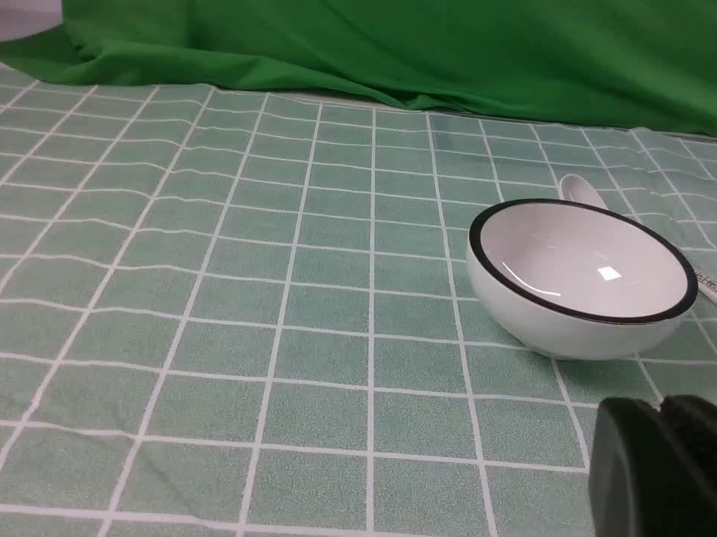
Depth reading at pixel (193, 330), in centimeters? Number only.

34.7

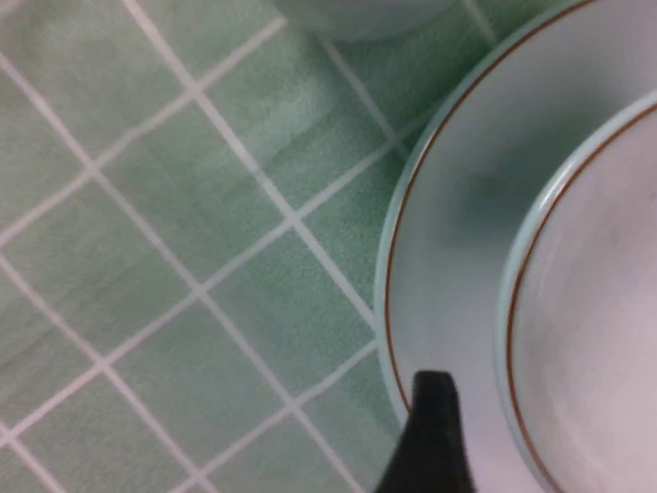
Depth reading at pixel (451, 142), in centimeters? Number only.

17.8

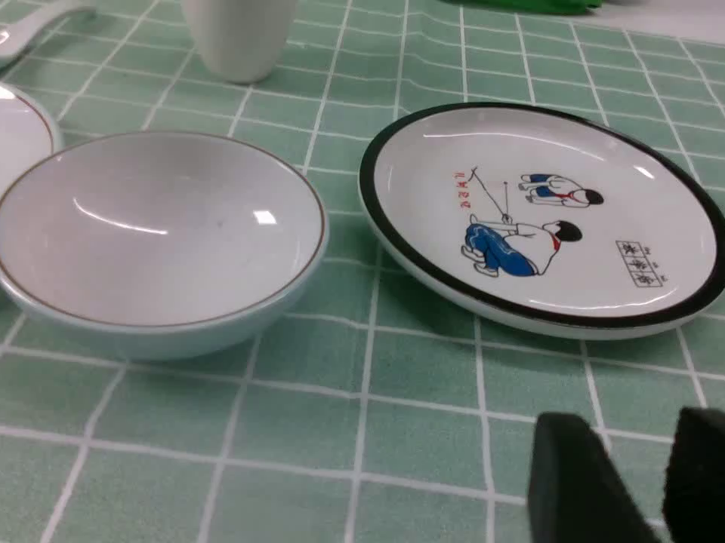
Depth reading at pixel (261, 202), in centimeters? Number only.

31.1

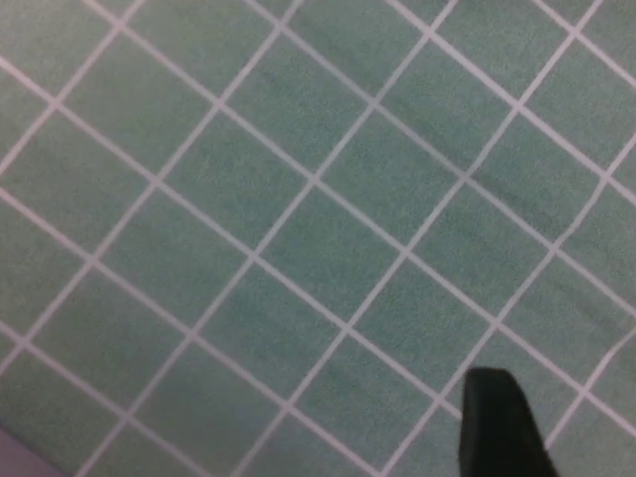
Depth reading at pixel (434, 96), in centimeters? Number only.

28.5

